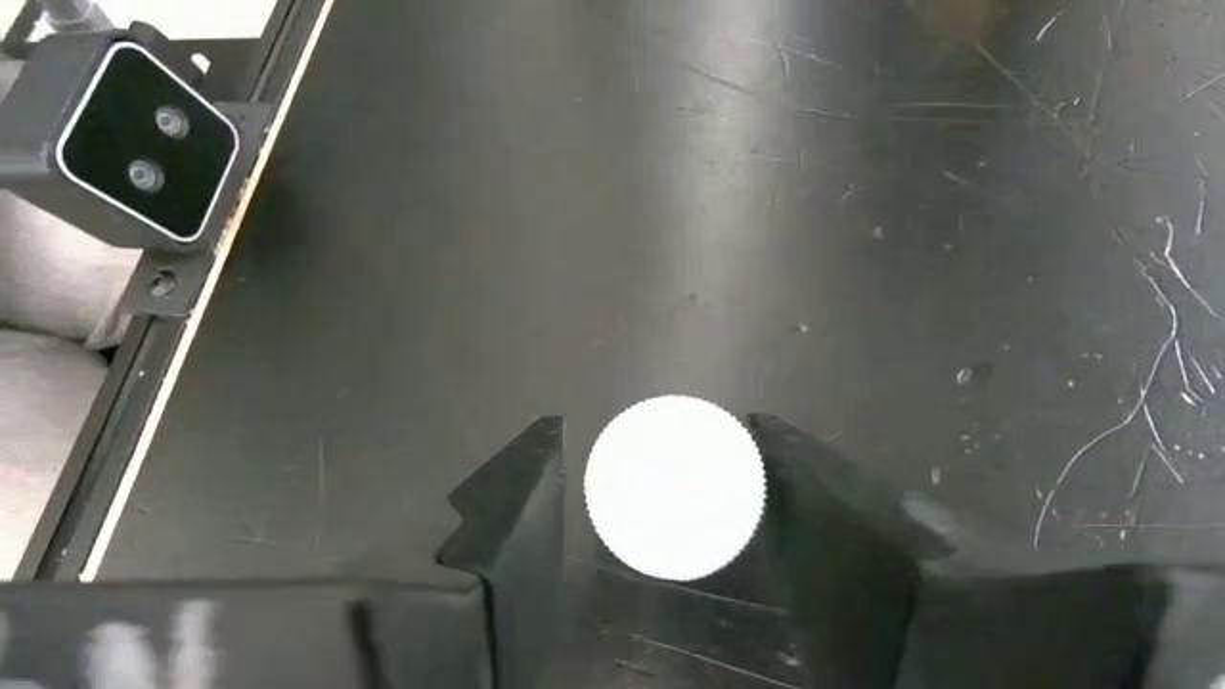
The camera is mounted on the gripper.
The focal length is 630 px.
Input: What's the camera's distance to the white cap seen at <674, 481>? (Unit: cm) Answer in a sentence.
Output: From where the picture was taken, the white cap seen at <674, 481> is about 8.9 cm away.
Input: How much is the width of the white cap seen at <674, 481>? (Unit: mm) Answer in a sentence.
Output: To fit around the white cap seen at <674, 481>, the fingers should spread 26 mm.
